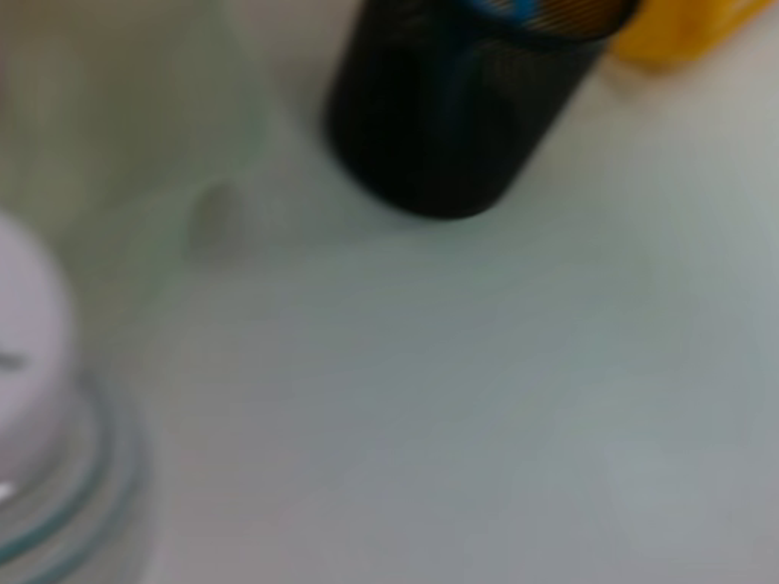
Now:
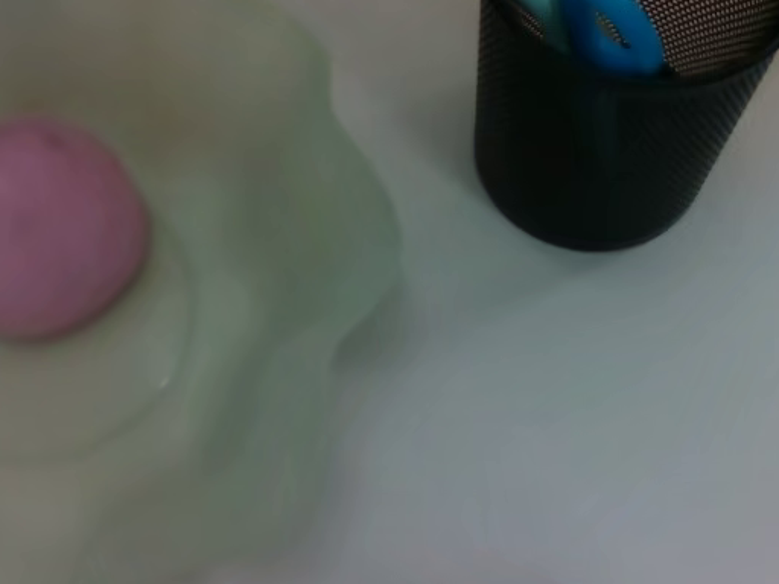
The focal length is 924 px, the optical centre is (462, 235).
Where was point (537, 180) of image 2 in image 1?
[393, 126]
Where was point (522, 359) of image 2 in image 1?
[343, 292]
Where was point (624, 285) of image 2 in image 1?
[440, 250]
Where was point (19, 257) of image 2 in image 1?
out of view
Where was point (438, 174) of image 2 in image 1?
[290, 126]
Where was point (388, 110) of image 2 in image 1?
[251, 64]
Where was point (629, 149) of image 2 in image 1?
[484, 97]
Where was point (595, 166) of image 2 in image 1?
[451, 111]
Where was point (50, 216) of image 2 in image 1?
out of view
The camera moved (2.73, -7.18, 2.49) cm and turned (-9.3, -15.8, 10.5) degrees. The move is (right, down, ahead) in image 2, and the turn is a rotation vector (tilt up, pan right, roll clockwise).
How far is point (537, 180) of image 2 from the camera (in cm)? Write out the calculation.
Match in image 1: (393, 126)
Lens distortion: small
Corrected for the turn = (393, 126) rotated by (9.3, 15.8, -10.5) degrees = (617, -42)
Shift in y = -42 - 180 = -222 px
Pixels from centre = -42 - 235 = -277 px
Depth = (focal length * move down - pixels from centre * move ahead) / shift = (924 * (-7.18) - (-277) * 2.49) / (-222) = (-6634.32 - (-689.73)) / (-222) = -5944.59 / (-222) = 26.8 cm
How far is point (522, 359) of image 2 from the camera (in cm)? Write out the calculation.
Match in image 1: (343, 292)
Lens distortion: small
Corrected for the turn = (343, 292) rotated by (9.3, 15.8, -10.5) degrees = (597, 139)
Shift in y = 139 - 359 = -220 px
Pixels from centre = 139 - 235 = -96 px
Depth = (focal length * move down - pixels from centre * move ahead) / shift = (924 * (-7.18) - (-96) * 2.49) / (-220) = (-6634.32 - (-239.04)) / (-220) = -6395.28 / (-220) = 29.1 cm
